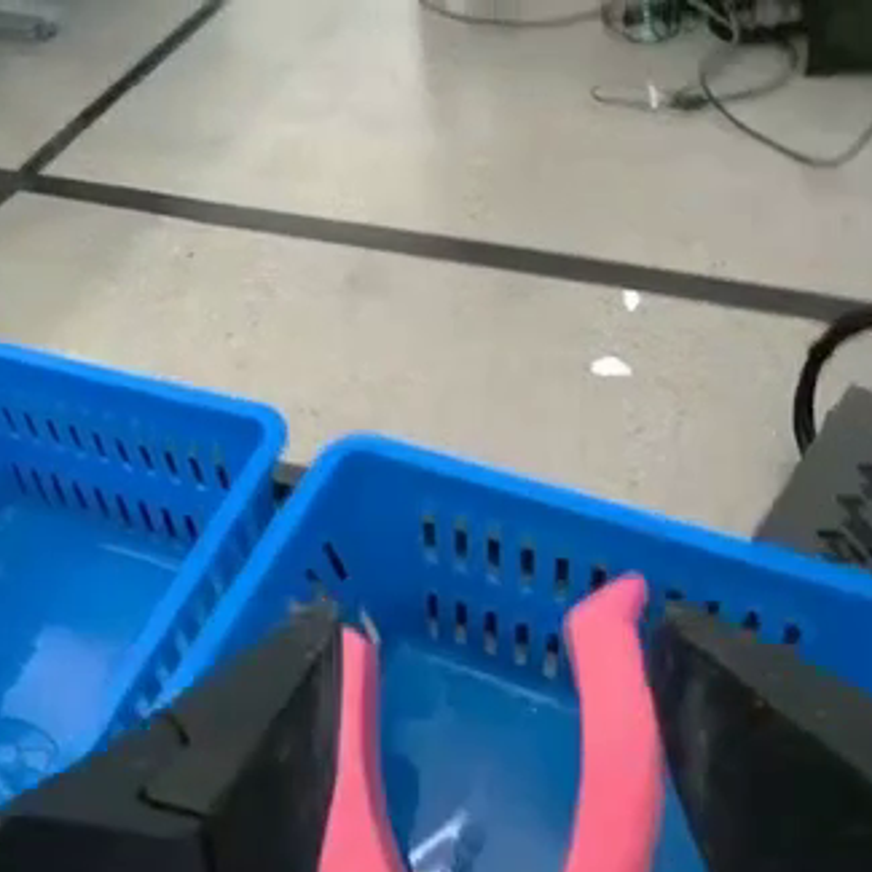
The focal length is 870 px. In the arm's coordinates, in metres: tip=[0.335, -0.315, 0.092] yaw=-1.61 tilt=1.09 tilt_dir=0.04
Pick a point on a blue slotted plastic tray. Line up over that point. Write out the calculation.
Blue slotted plastic tray: at (63, 575)
Where the gripper would land: (532, 868)
Error right in the image ≈ -0.114 m
Error up in the image ≈ 0.075 m
Image right, in the arm's axes = (cos(yaw), sin(yaw)) = (cos(-1.61), sin(-1.61)) = (-0.039, -0.999)
Image up, in the arm's axes = (-sin(yaw), cos(yaw)) = (0.999, -0.039)
Move = error right × image right + error up × image up = -0.114 × (-0.039, -0.999) + 0.075 × (0.999, -0.039) = (0.079, 0.111) m
Goal = tip + move = (0.335, -0.315) + (0.079, 0.111) = (0.414, -0.204) m
Distance to move = √(0.079² + 0.111²) = 0.136 m
Already lined up (within 0.02 m)? 0.136 ≥ 0.02, so no
